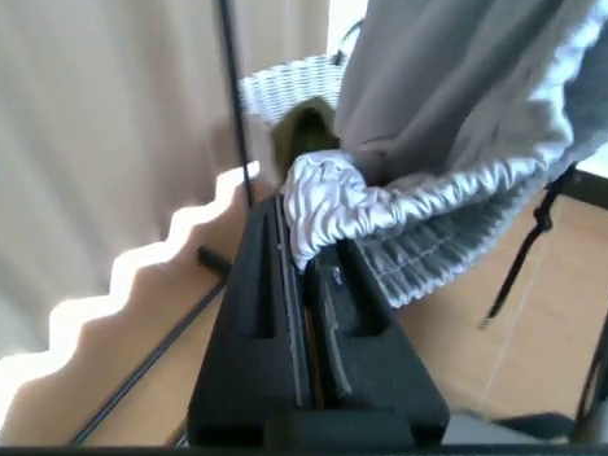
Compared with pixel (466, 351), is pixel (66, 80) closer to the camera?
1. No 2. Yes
2
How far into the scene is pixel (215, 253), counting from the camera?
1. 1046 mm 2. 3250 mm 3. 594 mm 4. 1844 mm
1
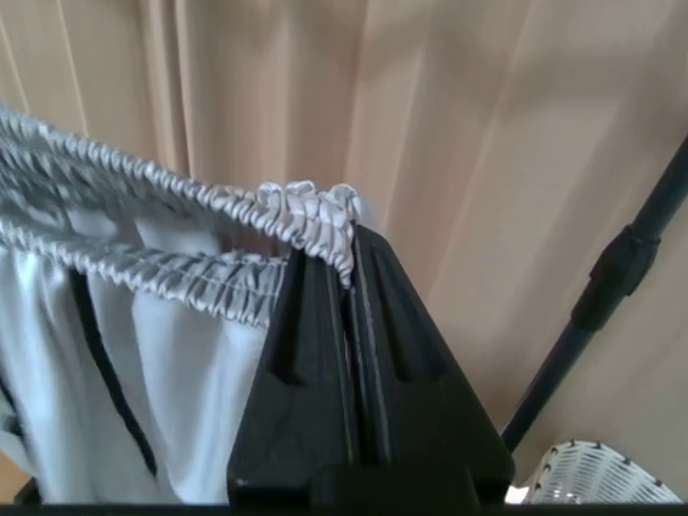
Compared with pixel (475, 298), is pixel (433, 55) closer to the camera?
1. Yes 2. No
1
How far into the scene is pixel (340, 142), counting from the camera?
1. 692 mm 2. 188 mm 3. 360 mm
1
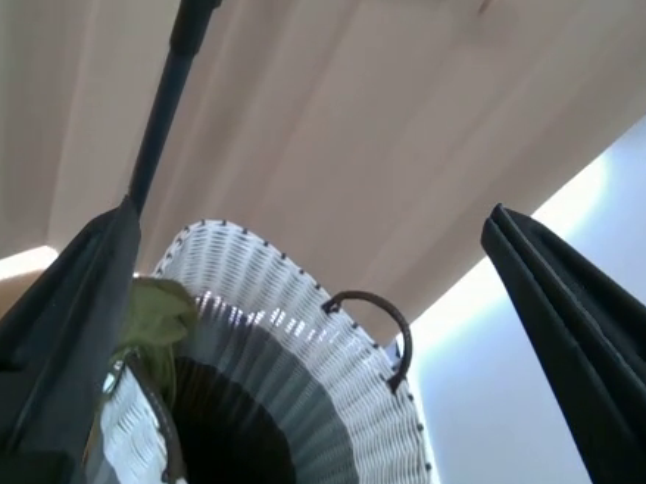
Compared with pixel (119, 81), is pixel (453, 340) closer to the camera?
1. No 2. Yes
1
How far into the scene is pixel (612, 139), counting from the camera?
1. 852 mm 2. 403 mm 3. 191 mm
1
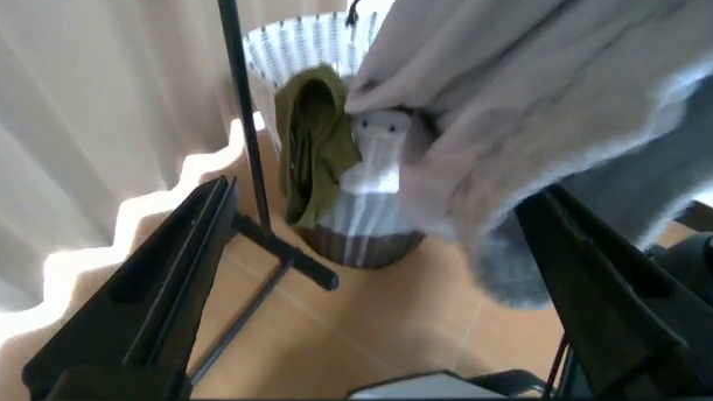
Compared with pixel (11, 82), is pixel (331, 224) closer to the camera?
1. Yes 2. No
2
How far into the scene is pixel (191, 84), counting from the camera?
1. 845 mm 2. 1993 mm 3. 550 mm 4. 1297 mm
1
